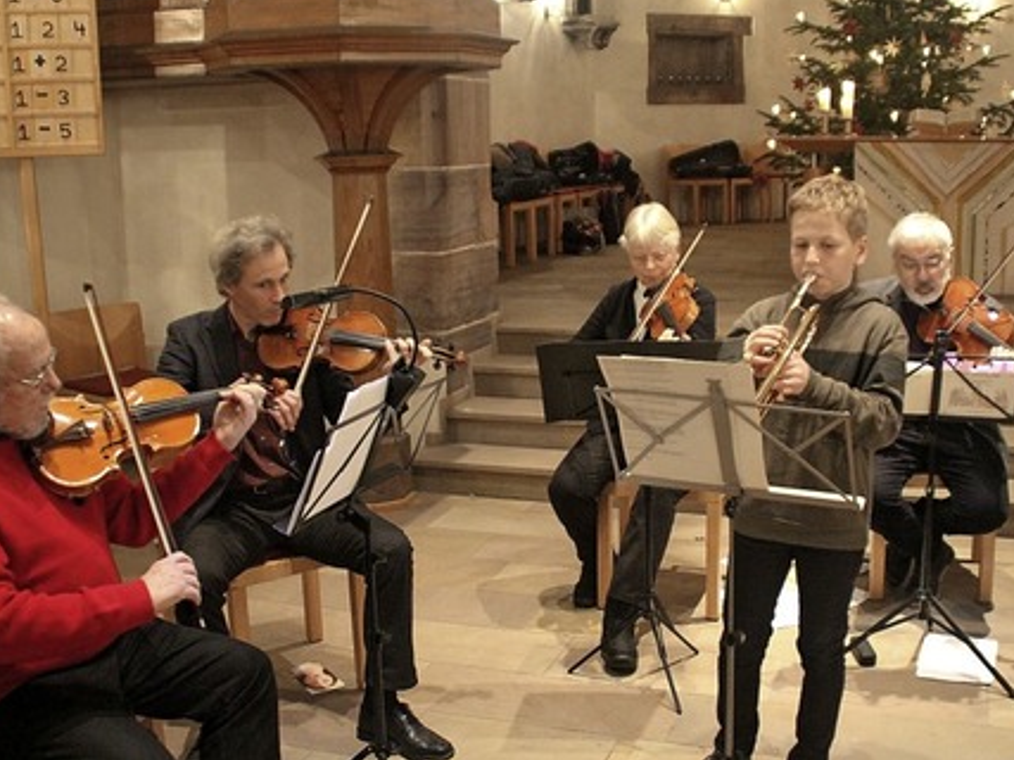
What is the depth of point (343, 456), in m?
2.783
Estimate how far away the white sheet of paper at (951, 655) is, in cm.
396.5
